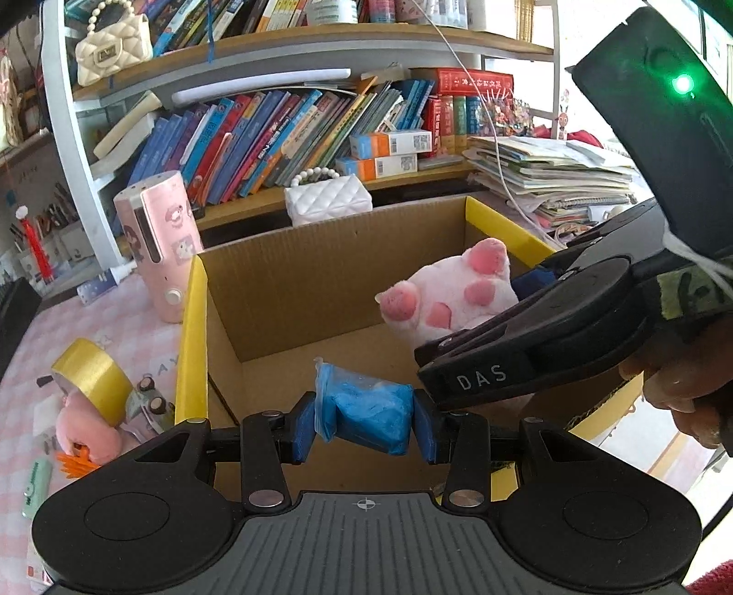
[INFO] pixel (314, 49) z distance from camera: 48 cm.
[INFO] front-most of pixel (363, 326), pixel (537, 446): Pixel (537, 446).
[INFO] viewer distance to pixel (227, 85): 42 cm.
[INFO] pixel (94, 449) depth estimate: 20 cm.
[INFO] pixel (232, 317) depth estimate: 27 cm.
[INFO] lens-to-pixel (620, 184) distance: 45 cm.
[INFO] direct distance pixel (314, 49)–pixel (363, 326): 53 cm.
